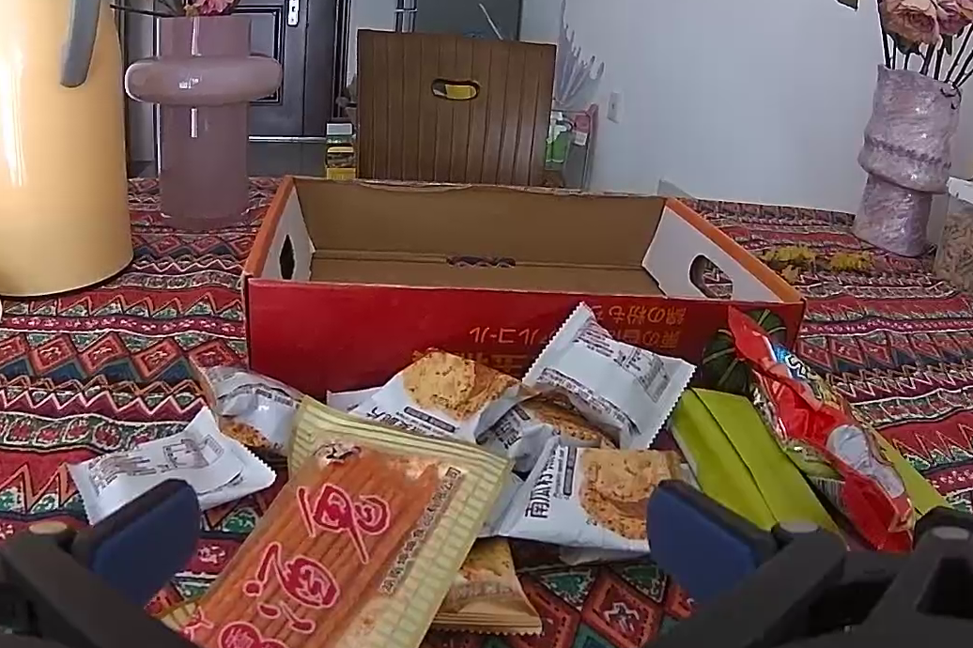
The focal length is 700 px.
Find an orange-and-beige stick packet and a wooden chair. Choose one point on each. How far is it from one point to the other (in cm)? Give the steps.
Orange-and-beige stick packet: at (340, 552), depth ~ 23.7 cm
Wooden chair: at (453, 106), depth ~ 134.2 cm
Difference in the image plane ~ 49.9 cm
Depth difference = 134.2 - 23.7 = 110.5 cm
Straight-line distance = sqrt(difference in the image plane**2 + depth difference**2) = sqrt(49.9**2 + 110.5**2) = 121.2 cm
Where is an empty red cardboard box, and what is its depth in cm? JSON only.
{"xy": [396, 336], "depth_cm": 36.2}
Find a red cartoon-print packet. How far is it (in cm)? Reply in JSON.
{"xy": [824, 430], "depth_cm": 27.5}
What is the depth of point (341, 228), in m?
0.569
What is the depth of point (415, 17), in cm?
305.7
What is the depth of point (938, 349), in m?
0.495
